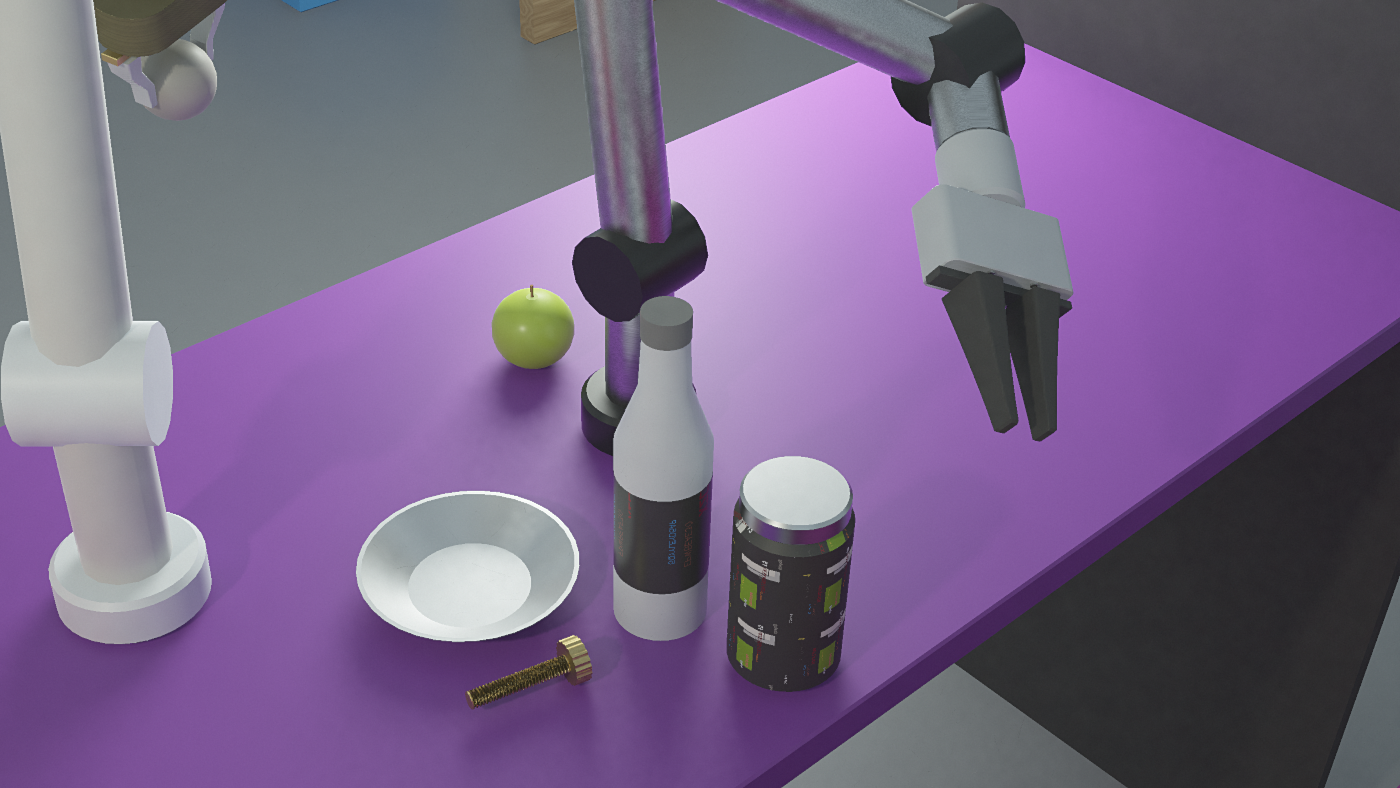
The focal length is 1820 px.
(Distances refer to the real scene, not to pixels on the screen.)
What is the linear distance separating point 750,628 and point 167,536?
36.9cm

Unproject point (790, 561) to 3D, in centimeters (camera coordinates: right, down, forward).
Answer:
(5.2, 9.6, 103.9)

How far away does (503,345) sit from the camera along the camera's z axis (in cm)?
134.2

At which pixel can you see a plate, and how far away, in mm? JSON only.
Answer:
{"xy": [467, 566], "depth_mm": 1187}

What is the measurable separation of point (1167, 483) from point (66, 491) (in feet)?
2.412

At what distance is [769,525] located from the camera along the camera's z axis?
3.387 ft

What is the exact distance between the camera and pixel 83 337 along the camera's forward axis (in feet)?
3.345

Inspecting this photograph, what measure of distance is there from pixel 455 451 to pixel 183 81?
315 mm

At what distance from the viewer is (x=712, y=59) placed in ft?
11.981

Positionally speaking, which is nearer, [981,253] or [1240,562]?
[981,253]

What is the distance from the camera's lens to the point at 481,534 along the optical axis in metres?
1.207

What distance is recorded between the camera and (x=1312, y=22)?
5.180 feet

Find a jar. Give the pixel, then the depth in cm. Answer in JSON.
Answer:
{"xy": [789, 573], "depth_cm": 104.5}

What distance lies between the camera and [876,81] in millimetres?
1755

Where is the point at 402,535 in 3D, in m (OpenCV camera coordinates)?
(-0.195, 0.093, 1.192)

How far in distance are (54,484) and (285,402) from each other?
17.1 centimetres

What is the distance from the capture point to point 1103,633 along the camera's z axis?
2.093m

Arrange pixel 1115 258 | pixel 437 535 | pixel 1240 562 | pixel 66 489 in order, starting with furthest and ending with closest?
pixel 1240 562 > pixel 1115 258 > pixel 437 535 > pixel 66 489

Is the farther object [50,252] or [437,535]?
[437,535]
